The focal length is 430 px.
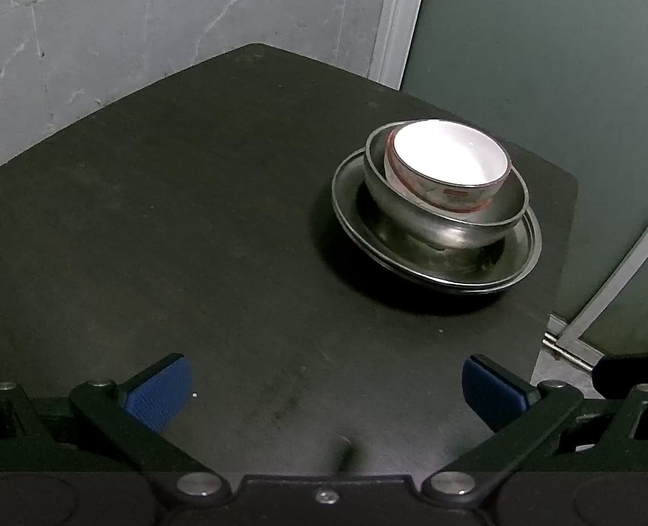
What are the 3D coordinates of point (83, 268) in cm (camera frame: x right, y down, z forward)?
(-15.4, 0.4, 24.7)

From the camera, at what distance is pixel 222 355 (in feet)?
0.731

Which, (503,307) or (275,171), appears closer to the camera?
(503,307)

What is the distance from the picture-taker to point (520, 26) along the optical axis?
0.758 meters

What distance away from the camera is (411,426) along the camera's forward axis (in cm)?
20.9

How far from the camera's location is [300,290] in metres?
0.262

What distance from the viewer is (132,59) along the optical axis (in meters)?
0.397

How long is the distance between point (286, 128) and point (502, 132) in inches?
29.51

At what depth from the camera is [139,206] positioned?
29.4 cm

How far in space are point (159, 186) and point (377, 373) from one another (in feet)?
0.695

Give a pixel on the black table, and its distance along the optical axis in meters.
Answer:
[149, 233], 0.276 meters

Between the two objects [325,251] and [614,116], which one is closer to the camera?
[325,251]

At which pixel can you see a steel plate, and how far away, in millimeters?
[519, 256], 275 millimeters

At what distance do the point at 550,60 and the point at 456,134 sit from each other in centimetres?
71.7

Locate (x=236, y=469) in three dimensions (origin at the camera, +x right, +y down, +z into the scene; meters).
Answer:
(-0.041, 0.096, 0.182)

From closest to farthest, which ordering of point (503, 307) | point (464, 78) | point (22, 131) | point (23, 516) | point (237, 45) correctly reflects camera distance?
point (23, 516), point (503, 307), point (22, 131), point (237, 45), point (464, 78)

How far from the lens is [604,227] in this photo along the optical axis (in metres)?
0.936

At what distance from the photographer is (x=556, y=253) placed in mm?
322

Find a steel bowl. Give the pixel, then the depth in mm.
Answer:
(438,219), 246 mm

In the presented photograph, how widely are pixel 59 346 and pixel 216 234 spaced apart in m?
0.127
